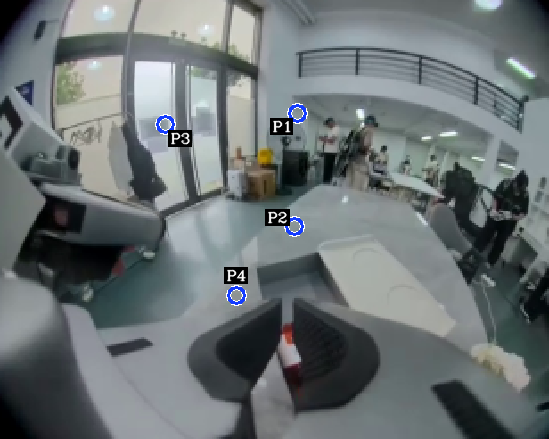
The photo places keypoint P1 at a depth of 3.9 m.
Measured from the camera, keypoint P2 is 0.5 m away.
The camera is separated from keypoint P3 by 1.8 m.
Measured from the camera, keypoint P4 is 0.3 m away.
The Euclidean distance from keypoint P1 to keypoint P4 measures 4.9 m.
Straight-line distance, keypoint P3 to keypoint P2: 2.6 m.
